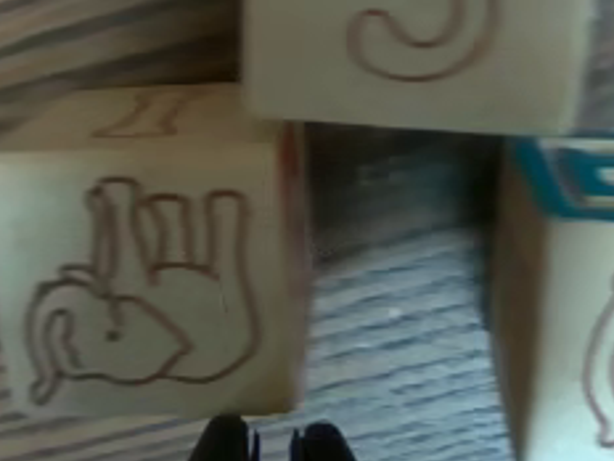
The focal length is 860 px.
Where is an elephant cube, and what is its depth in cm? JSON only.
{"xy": [141, 218], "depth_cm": 8.3}
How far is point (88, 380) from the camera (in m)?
0.089
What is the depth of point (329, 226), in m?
0.114
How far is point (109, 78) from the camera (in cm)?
11.1
